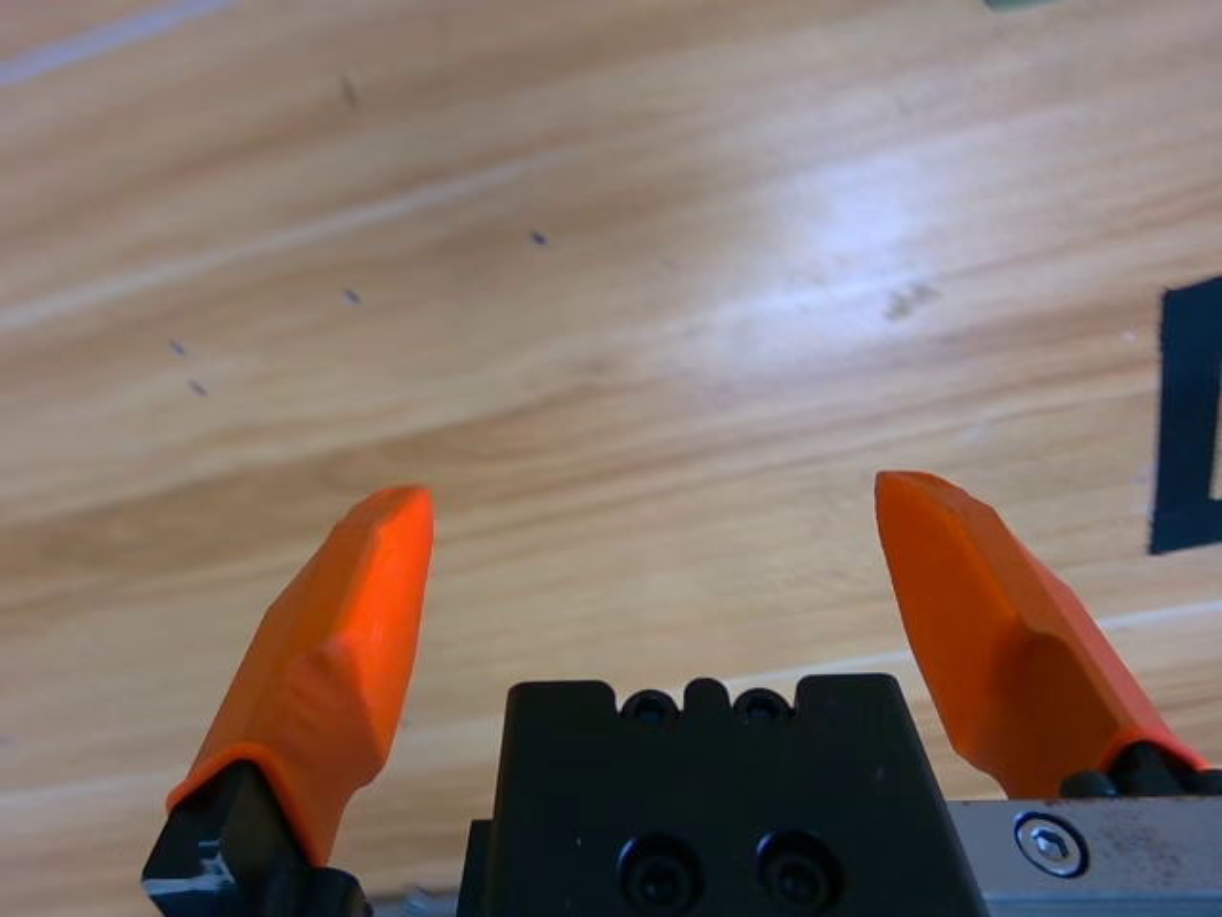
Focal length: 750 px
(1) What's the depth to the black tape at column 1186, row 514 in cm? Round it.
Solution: about 27 centimetres
